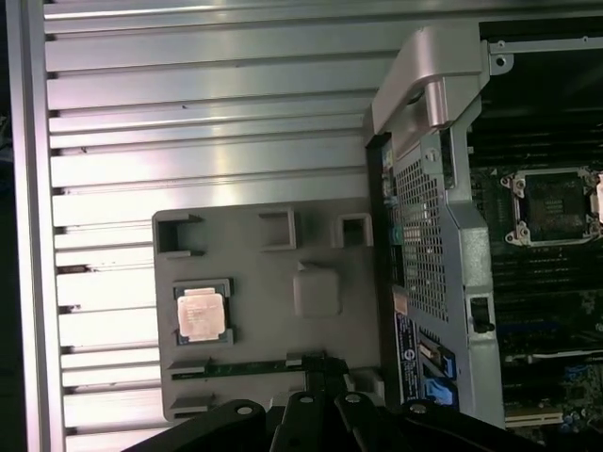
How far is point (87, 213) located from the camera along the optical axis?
37.2 centimetres

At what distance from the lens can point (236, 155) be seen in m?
0.377

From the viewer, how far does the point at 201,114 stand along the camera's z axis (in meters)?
0.378

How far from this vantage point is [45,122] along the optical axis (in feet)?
1.224

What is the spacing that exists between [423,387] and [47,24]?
52.0 cm

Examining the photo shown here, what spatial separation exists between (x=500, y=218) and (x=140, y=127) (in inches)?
14.57

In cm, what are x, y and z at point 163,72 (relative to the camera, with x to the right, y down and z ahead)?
(-14.1, -16.2, 37.8)

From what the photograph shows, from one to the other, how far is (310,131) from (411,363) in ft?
0.815

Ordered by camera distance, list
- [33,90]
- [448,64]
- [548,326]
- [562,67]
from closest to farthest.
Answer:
[448,64]
[562,67]
[548,326]
[33,90]

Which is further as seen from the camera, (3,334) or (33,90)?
(3,334)

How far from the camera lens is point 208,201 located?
374mm

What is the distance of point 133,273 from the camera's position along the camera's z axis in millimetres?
370

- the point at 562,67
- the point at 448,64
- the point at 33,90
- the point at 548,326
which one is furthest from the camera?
the point at 33,90

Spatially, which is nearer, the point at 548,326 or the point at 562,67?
the point at 562,67

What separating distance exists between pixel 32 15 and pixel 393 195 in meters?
0.408

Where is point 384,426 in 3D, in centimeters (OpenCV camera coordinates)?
(2.2, 5.0, 9.5)

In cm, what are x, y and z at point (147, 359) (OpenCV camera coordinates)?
(-15.3, 12.8, 36.8)

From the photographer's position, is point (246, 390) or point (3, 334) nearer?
point (246, 390)

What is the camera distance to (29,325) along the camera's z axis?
0.364 metres

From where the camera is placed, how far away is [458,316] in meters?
0.216

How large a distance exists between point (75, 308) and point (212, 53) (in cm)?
29.4

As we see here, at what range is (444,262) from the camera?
233mm

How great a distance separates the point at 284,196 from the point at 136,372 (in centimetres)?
22.9
